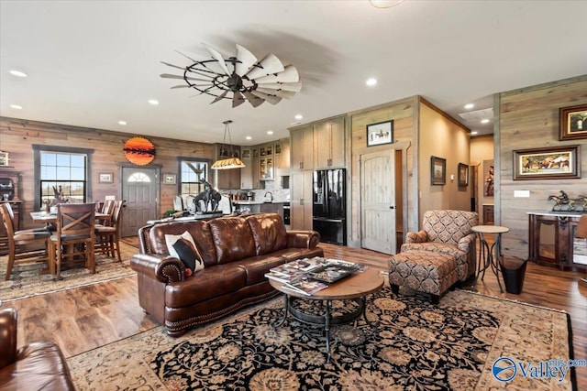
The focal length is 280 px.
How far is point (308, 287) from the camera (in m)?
2.129
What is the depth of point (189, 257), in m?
2.619
